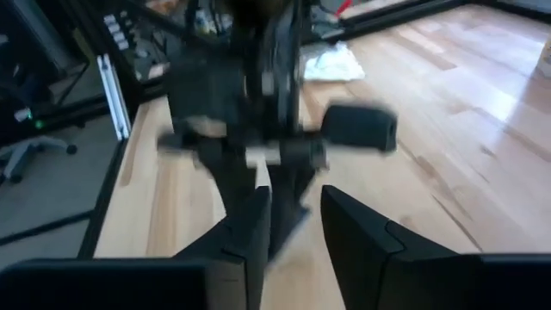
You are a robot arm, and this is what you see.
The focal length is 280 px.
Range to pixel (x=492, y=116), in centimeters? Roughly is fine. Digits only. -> 33
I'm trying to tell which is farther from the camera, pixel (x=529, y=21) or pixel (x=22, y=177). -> pixel (x=22, y=177)
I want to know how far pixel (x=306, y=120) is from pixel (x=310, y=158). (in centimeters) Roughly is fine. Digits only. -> 24
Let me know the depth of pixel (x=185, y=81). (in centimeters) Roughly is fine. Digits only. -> 15
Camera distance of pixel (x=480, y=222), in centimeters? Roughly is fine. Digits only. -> 24
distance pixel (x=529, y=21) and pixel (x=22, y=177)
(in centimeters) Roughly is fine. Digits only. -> 277
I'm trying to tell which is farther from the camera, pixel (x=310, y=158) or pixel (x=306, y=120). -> pixel (x=306, y=120)
